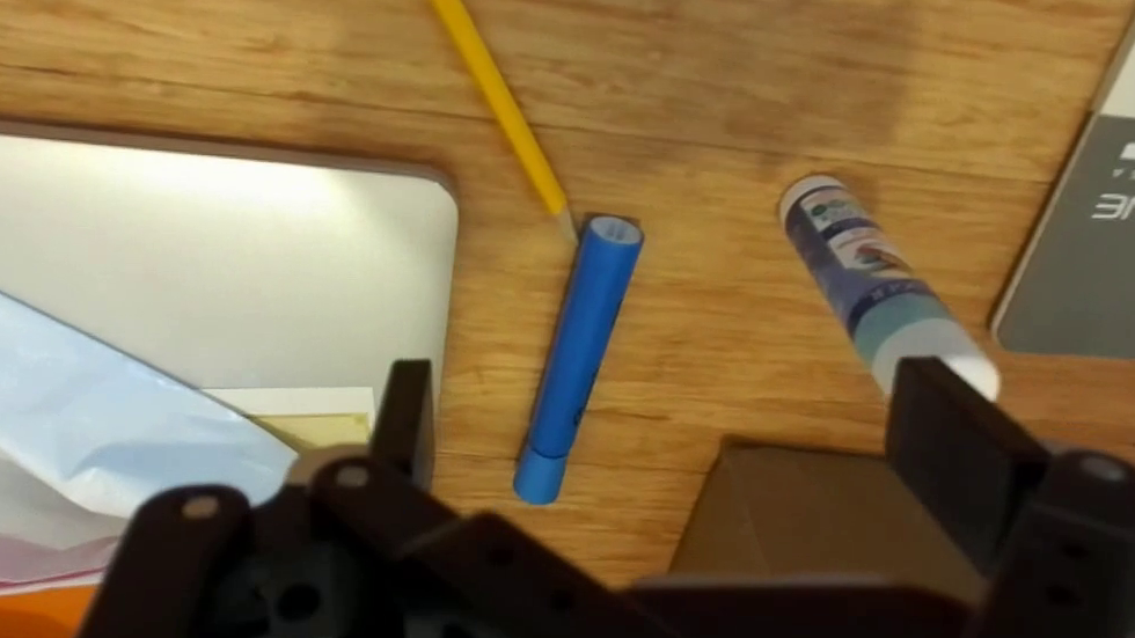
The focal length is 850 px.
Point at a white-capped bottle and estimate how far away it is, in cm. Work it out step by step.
Position in the image: (877, 280)
Edges: (847, 332), (914, 275)
Apparent span = √((914 - 847)² + (332 - 275)²) = 88 px
True span ≈ 2.1 cm
Depth = focal length × true span / apparent span = 850 × 2.1 / 88 = 20.3 cm
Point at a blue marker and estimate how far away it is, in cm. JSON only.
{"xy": [581, 357], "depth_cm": 28.2}
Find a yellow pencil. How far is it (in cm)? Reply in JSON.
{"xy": [484, 61], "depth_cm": 23.7}
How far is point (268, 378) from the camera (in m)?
0.28
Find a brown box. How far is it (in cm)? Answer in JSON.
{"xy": [819, 511], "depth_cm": 29.8}
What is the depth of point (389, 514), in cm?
10.7
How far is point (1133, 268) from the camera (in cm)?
28.2
